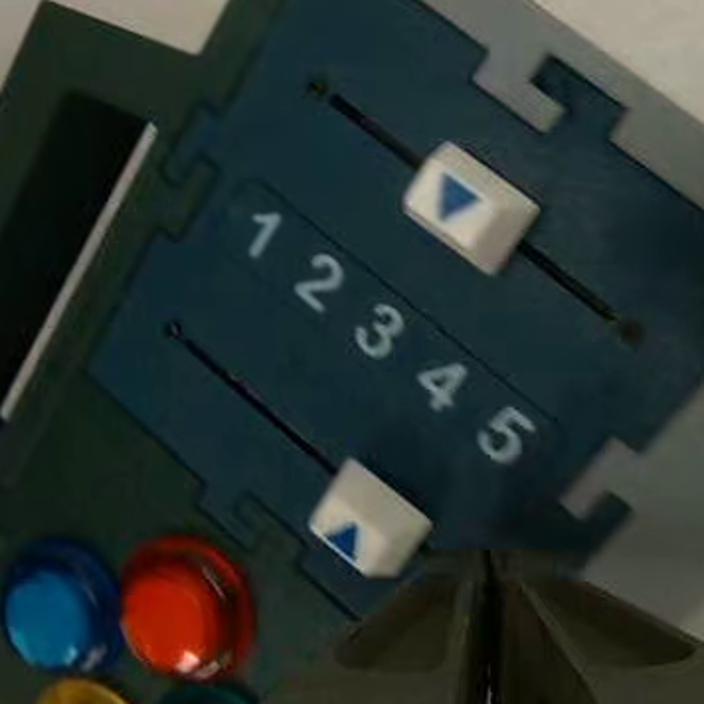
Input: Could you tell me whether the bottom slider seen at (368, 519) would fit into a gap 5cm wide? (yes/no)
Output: yes
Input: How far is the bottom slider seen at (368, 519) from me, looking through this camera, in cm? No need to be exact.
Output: roughly 15cm
